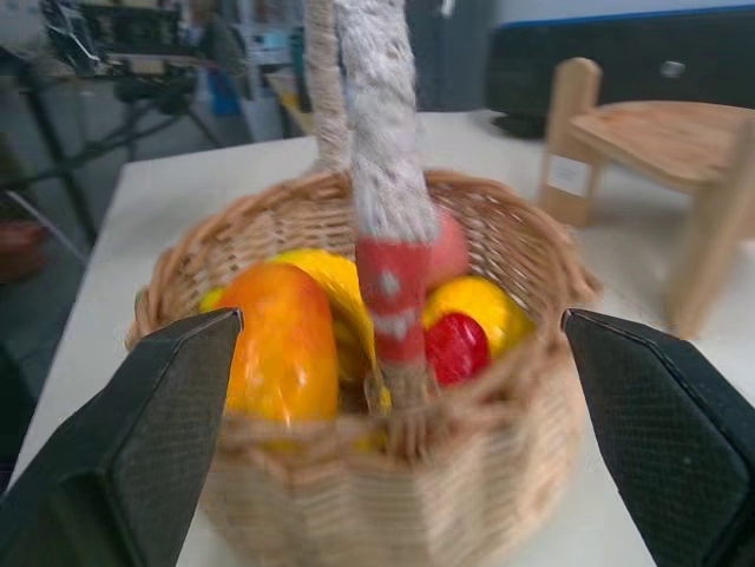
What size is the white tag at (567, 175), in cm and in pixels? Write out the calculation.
True size ≈ 3.6 cm
Endpoints: (549, 171), (588, 181)
Size in pixels = √((588 - 549)² + (181 - 171)²) = 40 px
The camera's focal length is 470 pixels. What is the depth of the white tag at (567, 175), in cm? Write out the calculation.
Depth = focal length · true size / size in pixels = 470 · 3.6 / 40 = 42.3 cm
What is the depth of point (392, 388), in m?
0.122
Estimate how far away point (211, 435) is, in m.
0.084
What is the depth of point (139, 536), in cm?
5.9
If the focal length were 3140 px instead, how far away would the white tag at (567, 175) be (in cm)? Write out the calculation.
Depth = focal length · true size / size in pixels = 3140 · 3.6 / 40 = 282.6 cm
